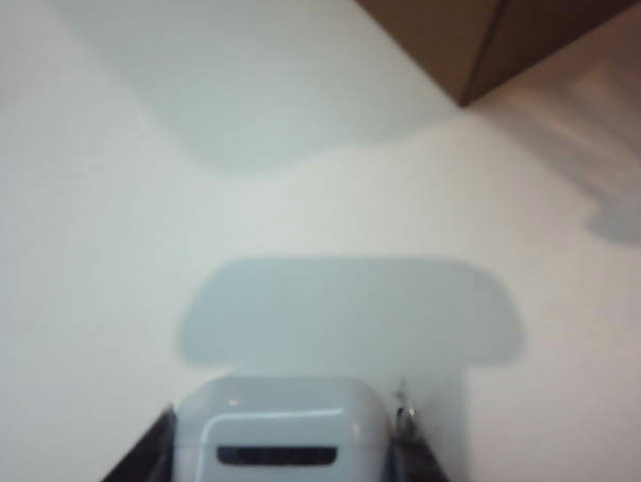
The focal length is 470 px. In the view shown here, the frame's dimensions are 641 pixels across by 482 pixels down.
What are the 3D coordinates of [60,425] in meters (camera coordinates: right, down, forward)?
(-0.060, 0.042, 0.111)

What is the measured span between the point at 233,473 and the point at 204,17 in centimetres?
14.0

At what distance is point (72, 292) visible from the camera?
12.4cm

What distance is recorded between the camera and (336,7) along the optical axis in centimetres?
16.1

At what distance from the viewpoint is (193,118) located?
0.474ft

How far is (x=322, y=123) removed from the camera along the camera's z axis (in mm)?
143

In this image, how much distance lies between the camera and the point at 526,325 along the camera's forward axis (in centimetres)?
11.9

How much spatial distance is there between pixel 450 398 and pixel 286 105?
95 millimetres

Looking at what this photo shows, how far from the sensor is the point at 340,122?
0.143 m

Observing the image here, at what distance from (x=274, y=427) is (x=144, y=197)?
0.078 meters

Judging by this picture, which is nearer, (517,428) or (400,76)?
(517,428)

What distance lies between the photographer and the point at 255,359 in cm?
11.7

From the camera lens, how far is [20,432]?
11.1 cm

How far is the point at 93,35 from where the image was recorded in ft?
0.519

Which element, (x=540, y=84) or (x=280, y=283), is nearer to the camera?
(x=280, y=283)

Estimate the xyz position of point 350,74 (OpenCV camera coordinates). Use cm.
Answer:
(1.0, -5.3, 15.0)

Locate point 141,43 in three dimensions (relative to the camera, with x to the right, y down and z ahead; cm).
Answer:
(-5.8, -6.4, 15.6)

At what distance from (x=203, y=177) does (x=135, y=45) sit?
0.056 meters

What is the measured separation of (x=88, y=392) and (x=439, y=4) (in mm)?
131

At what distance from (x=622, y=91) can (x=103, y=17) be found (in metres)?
0.169

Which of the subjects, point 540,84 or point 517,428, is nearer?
point 517,428
